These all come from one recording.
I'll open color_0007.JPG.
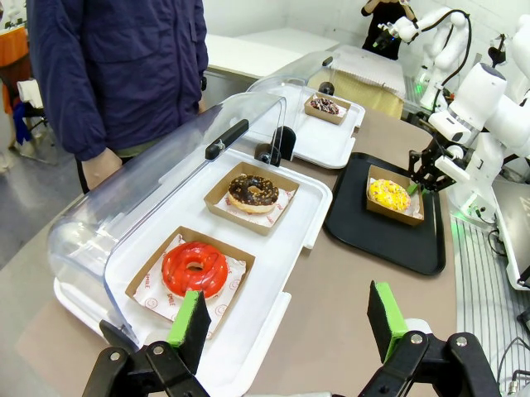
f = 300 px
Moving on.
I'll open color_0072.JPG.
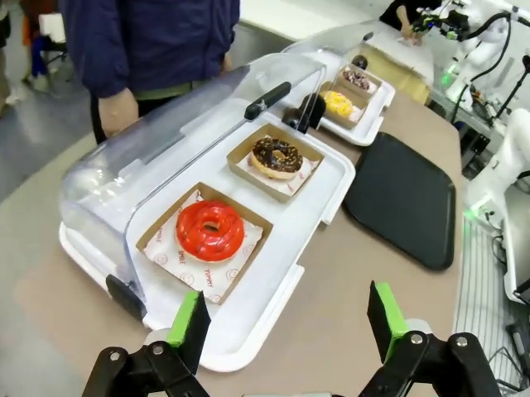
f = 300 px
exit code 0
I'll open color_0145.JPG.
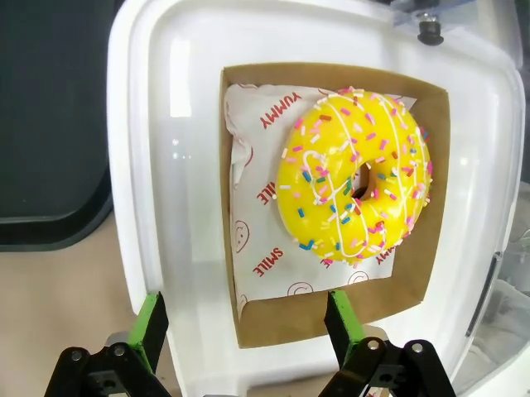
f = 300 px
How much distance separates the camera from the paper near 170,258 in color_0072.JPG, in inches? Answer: 14.9 inches.
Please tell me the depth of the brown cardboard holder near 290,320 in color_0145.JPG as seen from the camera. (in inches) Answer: 6.7 inches.
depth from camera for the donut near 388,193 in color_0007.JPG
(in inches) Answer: 24.4 inches.
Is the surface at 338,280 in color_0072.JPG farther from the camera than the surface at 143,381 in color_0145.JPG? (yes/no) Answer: Yes.
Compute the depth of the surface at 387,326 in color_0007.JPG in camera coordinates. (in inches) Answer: 4.3 inches.
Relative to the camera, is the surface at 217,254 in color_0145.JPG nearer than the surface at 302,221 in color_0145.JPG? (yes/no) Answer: No.
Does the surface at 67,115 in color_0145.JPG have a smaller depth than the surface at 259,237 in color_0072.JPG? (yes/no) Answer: Yes.
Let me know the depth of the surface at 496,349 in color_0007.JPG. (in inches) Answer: 21.1 inches.
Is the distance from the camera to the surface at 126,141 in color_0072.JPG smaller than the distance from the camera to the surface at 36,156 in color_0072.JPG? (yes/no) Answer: Yes.
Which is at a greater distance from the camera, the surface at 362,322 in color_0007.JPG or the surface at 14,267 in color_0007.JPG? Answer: The surface at 14,267 in color_0007.JPG.
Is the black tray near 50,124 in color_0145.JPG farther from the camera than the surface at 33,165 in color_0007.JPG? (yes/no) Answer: No.
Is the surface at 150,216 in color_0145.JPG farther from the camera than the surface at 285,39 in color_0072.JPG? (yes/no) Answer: No.
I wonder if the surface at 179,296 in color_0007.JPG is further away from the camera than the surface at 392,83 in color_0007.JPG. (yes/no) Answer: No.
